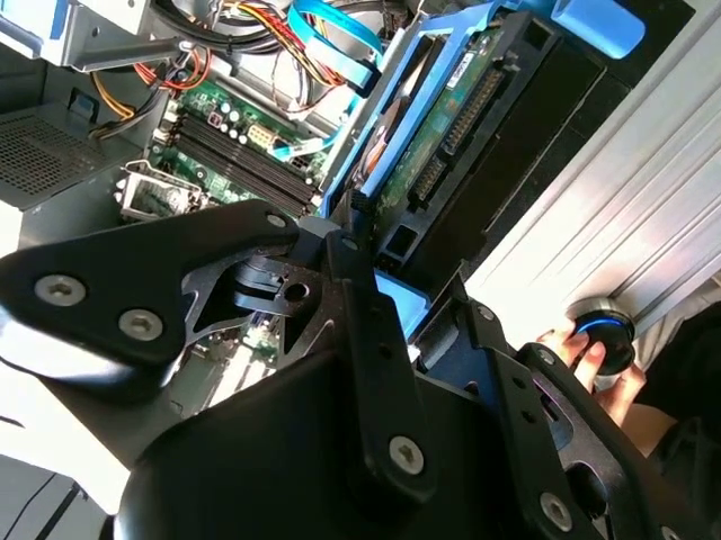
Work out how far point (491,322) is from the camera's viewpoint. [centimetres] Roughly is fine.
about 13 centimetres
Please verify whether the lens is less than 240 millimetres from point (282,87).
no
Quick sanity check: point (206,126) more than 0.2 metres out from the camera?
yes
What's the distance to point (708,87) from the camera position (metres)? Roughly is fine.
about 0.35 metres
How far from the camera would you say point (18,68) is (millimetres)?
about 354 millimetres
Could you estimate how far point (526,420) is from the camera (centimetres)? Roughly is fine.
about 9 centimetres
